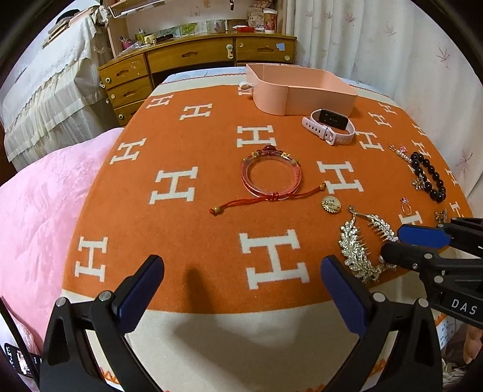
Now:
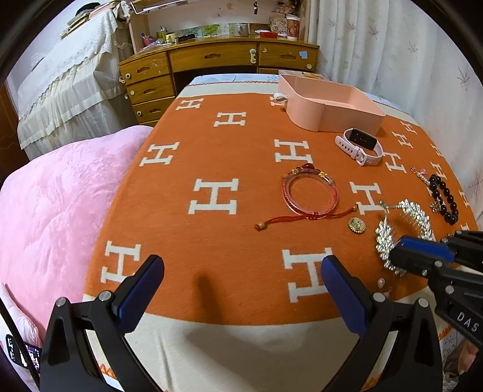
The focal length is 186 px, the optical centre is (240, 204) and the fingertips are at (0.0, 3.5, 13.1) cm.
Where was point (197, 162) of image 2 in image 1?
[160, 154]
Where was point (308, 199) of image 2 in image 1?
[268, 180]
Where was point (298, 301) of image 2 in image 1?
[258, 288]
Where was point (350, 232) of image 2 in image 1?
[317, 212]
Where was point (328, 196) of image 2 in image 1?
[291, 176]
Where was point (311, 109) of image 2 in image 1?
[275, 93]
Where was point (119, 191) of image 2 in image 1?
[91, 189]
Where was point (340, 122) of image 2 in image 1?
[308, 104]
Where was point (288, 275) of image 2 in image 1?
[246, 259]
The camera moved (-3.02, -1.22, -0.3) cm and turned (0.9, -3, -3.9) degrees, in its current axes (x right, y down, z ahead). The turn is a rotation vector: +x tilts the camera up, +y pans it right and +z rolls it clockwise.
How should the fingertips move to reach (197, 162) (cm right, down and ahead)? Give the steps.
Match in image 1: (160, 154)
Lens distortion: too large to triangulate
Depth ~ 21.3 cm
Right of the camera ~ -5.1 cm
Down from the camera ~ -5.0 cm
From the fingertips = (right, down, depth) - fingertips = (-5.1, -5.0, 21.3) - (0.0, 3.5, 13.1) = (-5.1, -8.5, 8.2) cm
Between the fingers? no
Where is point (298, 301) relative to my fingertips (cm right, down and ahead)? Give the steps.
Match in image 1: (258, 288)
Lens distortion: too large to triangulate
Depth ~ 12.5 cm
Right of the camera ~ 4.5 cm
Down from the camera ~ 7.5 cm
From the fingertips = (right, down, depth) - fingertips = (4.5, 7.5, 12.5) - (0.0, 3.5, 13.1) = (4.5, 4.0, -0.6) cm
Between the fingers? no
